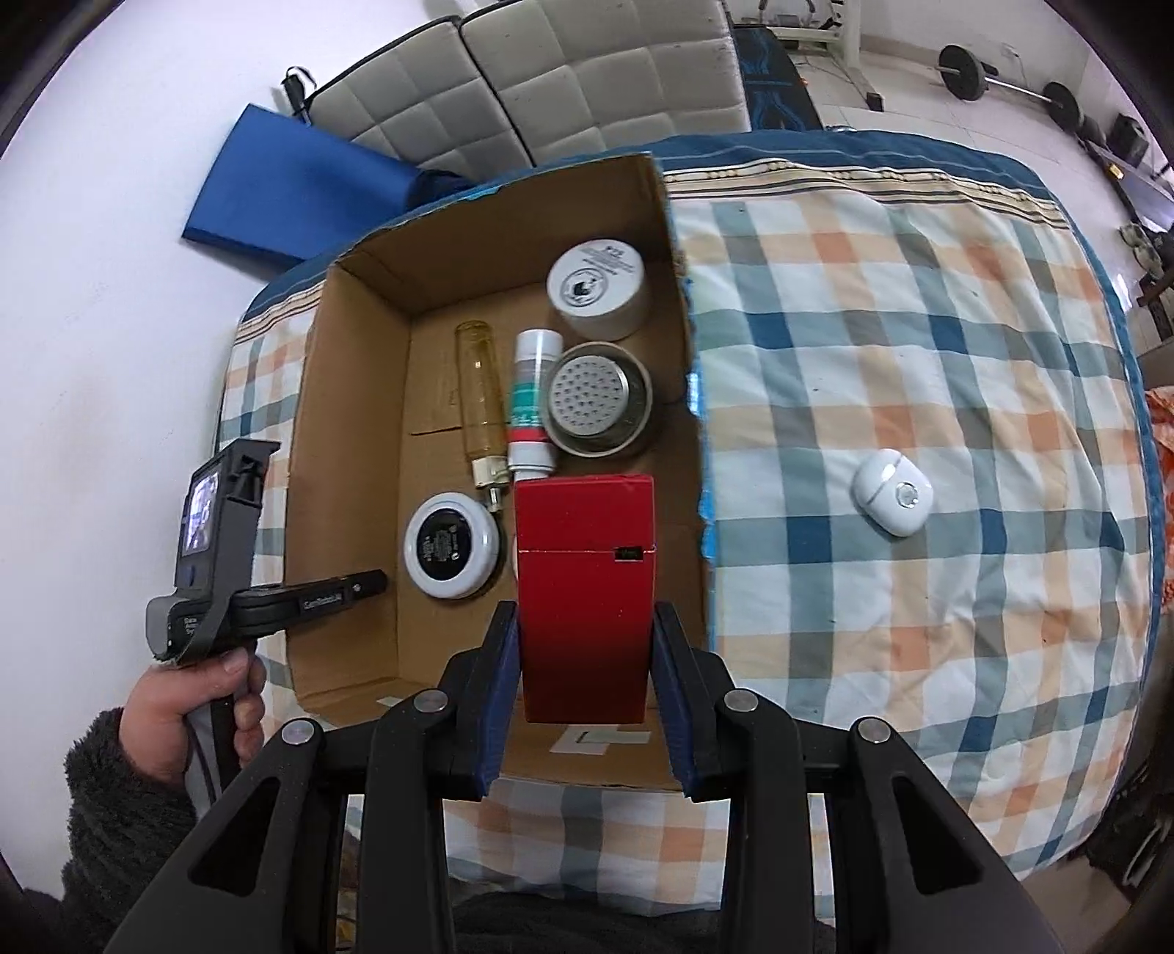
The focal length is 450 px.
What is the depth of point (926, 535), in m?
0.23
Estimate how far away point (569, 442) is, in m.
0.28
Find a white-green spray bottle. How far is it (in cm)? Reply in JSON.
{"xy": [533, 397], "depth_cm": 30.0}
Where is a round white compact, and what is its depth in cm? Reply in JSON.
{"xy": [448, 547], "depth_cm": 30.4}
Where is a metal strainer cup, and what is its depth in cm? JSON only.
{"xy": [599, 401], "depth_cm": 25.6}
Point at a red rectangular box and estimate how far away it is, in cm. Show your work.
Position in the image: (584, 580)
Edges: (518, 603), (654, 598)
Size in pixels = √((654 − 518)² + (603 − 598)²) = 136 px
Real size ≈ 3.3 cm
Depth = focal length × real size / size in pixels = 450 × 3.3 / 136 = 10.9 cm
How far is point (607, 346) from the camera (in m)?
0.26
